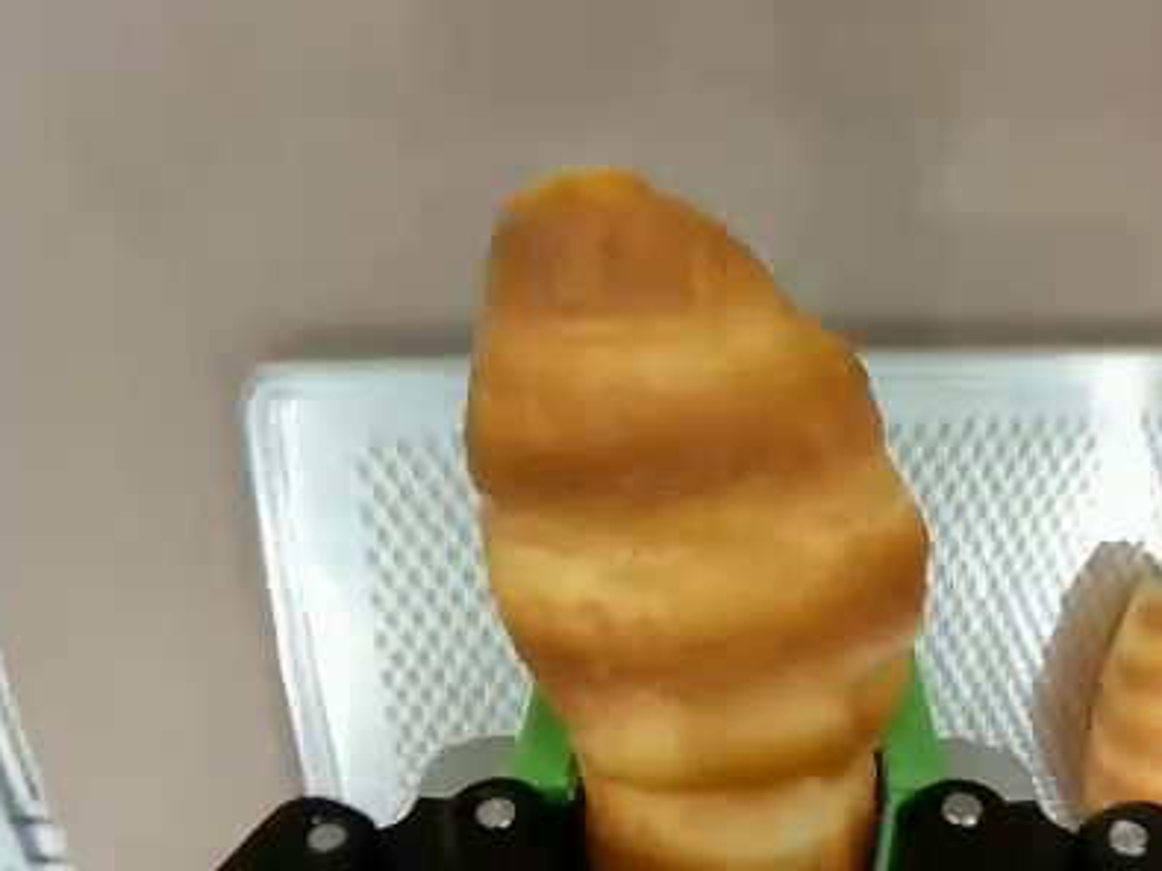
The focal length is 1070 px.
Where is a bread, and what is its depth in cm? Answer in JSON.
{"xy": [704, 528], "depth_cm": 9.9}
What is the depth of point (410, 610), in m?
0.311
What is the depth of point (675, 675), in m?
0.098
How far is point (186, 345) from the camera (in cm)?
27.4
